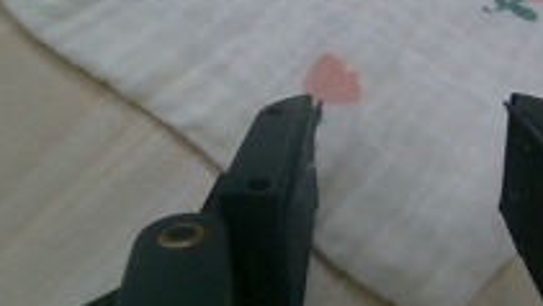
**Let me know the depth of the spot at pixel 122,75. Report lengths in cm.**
13.7cm

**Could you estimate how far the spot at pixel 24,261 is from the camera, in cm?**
11.8cm

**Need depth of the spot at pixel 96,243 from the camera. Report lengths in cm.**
12.0cm

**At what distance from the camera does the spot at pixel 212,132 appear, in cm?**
13.2cm

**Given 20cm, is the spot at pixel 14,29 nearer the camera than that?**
yes

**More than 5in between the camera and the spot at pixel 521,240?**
no

